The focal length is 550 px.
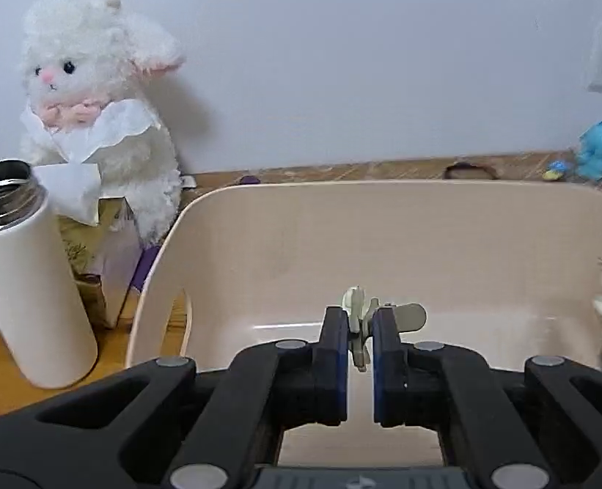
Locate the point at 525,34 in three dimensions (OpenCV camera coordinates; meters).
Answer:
(0.254, -0.238, 0.554)

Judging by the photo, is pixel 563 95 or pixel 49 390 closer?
pixel 49 390

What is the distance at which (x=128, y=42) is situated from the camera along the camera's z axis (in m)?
0.433

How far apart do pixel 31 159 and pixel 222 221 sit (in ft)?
0.709

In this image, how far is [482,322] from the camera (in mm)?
398

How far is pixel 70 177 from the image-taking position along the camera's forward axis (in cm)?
39.1

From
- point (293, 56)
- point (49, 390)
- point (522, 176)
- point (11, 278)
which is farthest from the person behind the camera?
point (522, 176)

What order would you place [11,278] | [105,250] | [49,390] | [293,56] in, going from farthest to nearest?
1. [293,56]
2. [105,250]
3. [49,390]
4. [11,278]

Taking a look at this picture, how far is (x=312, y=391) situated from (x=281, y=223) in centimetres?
26.7

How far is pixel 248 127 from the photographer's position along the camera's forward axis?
0.585m

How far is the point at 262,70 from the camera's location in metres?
0.549

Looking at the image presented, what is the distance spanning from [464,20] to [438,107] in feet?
0.348

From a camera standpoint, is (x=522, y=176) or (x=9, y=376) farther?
(x=522, y=176)

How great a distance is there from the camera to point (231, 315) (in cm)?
39.1

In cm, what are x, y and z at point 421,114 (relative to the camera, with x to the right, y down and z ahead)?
(13.7, -14.8, 60.0)

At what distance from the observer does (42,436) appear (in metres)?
0.069

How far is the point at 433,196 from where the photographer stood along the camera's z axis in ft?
1.163

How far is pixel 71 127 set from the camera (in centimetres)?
43.3

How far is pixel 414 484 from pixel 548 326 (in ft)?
1.220

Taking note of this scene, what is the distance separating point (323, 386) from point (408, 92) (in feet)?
1.749

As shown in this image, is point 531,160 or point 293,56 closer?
point 293,56

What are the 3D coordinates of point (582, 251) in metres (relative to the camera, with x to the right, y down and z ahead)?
(0.201, 0.008, 0.357)

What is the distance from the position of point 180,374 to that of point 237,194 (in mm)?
259
